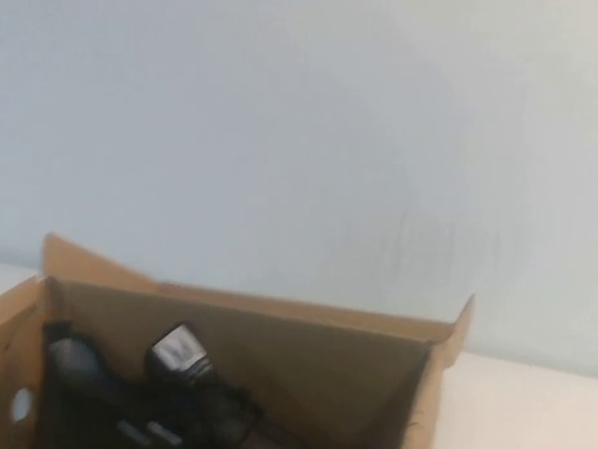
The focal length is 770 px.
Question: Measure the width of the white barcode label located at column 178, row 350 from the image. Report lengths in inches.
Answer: 1.1 inches, roughly.

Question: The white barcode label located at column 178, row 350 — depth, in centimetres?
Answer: It's 54.9 centimetres away.

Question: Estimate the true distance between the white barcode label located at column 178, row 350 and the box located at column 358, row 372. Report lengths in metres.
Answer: I'd say 0.133 metres.

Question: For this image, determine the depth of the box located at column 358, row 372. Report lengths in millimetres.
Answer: Approximately 589 millimetres.

